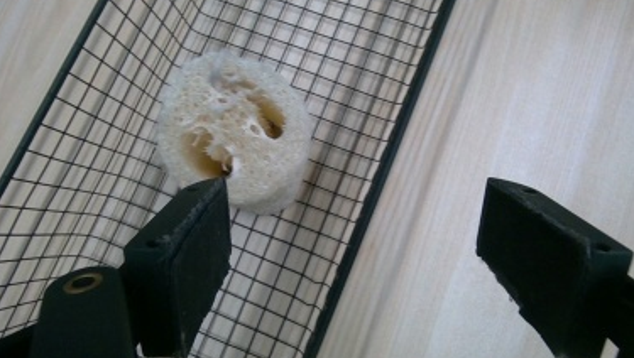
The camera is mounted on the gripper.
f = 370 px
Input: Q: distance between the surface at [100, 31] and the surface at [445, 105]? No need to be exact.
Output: 9 inches
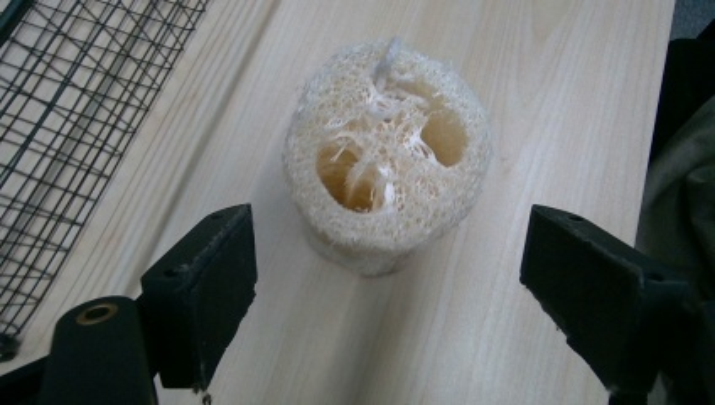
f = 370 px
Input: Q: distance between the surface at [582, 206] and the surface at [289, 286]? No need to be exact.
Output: 6 inches
